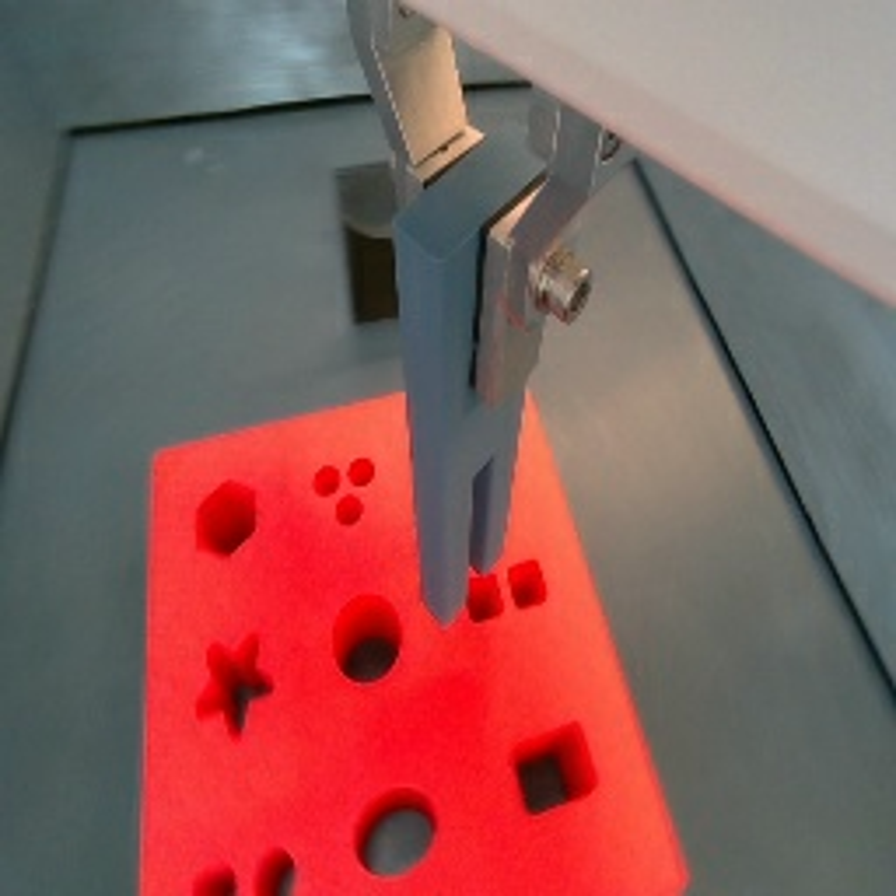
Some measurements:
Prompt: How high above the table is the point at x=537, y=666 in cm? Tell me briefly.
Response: It's 5.0 cm up.

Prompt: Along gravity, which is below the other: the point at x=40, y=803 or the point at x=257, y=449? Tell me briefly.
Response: It's the point at x=40, y=803.

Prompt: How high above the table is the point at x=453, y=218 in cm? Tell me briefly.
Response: Its height is 24.3 cm.

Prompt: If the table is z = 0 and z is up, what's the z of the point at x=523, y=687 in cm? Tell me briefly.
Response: Its height is 4.9 cm.

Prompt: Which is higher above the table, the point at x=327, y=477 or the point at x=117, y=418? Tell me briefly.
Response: It's the point at x=327, y=477.

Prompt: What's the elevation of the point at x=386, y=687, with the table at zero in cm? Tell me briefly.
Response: Its height is 5.0 cm.

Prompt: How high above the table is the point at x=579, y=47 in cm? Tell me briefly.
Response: Its height is 28.5 cm.

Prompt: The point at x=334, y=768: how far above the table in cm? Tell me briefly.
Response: Its height is 5.0 cm.

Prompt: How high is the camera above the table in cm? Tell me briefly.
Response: It's 32.1 cm up.

